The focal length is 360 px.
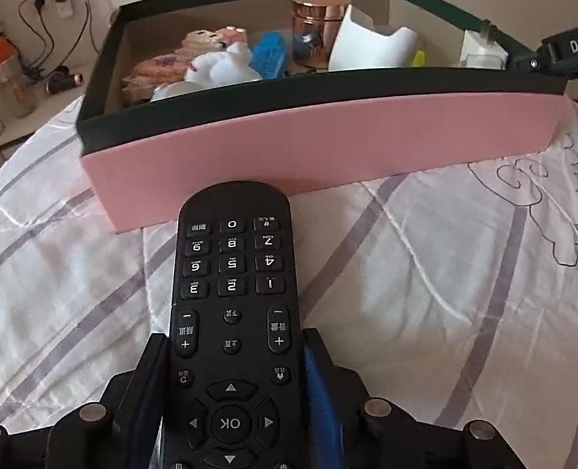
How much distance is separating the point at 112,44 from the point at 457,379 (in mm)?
263

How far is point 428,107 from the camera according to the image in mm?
153

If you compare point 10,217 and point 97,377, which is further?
point 10,217

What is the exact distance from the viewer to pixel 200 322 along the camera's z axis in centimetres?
11.0

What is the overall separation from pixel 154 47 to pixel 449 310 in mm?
314

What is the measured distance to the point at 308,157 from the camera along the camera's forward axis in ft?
0.508

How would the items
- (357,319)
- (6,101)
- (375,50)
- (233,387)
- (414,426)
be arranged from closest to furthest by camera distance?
(414,426)
(233,387)
(357,319)
(375,50)
(6,101)

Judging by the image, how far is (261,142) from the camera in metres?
0.143

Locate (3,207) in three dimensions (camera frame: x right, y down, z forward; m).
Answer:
(-0.163, -0.018, 0.162)

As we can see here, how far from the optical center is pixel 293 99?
13.5 cm

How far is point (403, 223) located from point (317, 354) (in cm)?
7.8

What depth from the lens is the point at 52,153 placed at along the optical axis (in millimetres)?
194

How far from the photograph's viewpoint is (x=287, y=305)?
116 mm

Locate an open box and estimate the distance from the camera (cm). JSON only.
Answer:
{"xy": [327, 139], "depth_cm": 15.1}

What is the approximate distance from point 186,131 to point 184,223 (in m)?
0.035

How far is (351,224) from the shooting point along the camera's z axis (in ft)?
0.506

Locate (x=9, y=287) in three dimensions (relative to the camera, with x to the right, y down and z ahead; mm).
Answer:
(-124, 23, 126)

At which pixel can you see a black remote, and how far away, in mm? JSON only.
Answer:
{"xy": [233, 309], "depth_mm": 113}

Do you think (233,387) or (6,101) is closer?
(233,387)
